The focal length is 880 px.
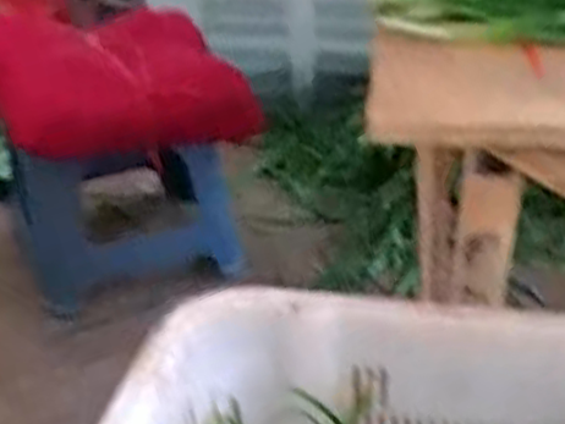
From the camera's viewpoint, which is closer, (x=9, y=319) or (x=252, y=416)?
(x=252, y=416)

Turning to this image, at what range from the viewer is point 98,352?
133.0 cm

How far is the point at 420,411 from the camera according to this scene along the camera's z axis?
0.717 metres

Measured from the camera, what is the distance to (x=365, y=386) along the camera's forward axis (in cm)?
69.9

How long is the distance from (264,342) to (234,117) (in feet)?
2.596

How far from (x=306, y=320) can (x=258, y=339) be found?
4.1 cm

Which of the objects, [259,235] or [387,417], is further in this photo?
[259,235]

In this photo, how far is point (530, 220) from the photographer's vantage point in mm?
1467

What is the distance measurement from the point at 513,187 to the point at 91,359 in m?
0.765

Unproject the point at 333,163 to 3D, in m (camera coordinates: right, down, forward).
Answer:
(0.100, -0.093, 1.710)

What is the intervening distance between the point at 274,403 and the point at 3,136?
46.81 inches

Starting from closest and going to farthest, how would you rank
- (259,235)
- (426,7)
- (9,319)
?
(426,7), (9,319), (259,235)

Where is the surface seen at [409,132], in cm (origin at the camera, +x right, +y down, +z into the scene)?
(9.4, -5.8, 65.0)

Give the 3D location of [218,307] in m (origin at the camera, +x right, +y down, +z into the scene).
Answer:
(-0.050, 0.076, 0.701)

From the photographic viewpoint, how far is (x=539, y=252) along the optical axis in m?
1.494

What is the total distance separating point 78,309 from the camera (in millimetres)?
1373

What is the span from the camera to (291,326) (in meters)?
0.702

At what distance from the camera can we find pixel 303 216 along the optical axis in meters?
1.643

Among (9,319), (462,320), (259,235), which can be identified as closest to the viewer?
(462,320)

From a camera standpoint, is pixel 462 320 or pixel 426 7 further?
pixel 426 7

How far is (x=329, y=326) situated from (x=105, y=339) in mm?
711

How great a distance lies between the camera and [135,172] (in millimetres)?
1611

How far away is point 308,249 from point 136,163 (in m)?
0.334
